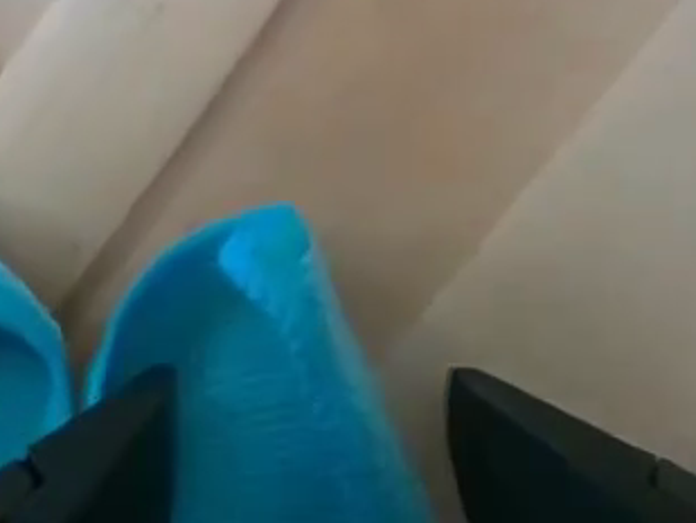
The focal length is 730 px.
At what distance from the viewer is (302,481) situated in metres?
0.106

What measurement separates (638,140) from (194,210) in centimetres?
6.9

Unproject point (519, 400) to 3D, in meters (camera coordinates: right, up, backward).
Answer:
(0.021, -0.018, -0.096)

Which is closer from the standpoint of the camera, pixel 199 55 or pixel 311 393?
pixel 311 393

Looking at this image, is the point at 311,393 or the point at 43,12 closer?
the point at 311,393

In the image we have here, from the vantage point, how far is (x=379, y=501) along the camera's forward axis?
0.105m

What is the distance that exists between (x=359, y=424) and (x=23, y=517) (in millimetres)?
54

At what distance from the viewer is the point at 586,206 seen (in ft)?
0.371

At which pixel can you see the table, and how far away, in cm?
[602,127], 11.4 cm

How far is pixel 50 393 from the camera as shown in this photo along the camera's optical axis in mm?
105

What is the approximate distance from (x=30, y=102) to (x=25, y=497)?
89 mm

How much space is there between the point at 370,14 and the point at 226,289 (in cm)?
5.1

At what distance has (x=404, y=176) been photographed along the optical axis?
118 millimetres

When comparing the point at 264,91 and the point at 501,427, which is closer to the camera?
the point at 501,427

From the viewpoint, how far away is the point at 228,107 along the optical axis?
123 mm

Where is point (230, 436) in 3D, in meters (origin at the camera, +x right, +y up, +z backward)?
(-0.018, -0.026, -0.107)

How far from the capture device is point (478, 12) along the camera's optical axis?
118 millimetres

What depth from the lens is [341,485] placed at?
4.14 inches
